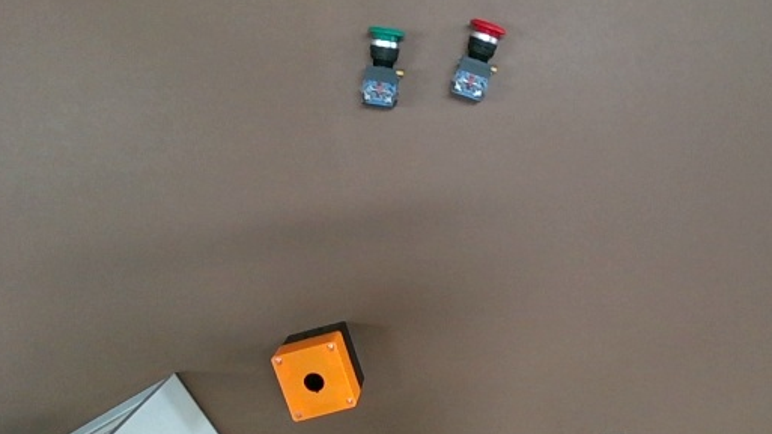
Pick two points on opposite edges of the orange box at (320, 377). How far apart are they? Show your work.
True size ≈ 9.4 cm
Endpoints: (305, 332), (332, 412)
Size in pixels = sqrt((332 - 305)^2 + (412 - 332)^2) = 84 px
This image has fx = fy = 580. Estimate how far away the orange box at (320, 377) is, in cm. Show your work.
Distance from the camera = focal length * true size / size in pixels = 580 * 9.4 / 84 = 64.9 cm
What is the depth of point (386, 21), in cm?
60.6
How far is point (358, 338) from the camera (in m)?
0.678
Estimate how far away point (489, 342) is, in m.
0.681
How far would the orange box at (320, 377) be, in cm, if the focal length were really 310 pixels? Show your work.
Distance from the camera = focal length * true size / size in pixels = 310 * 9.4 / 84 = 34.7 cm
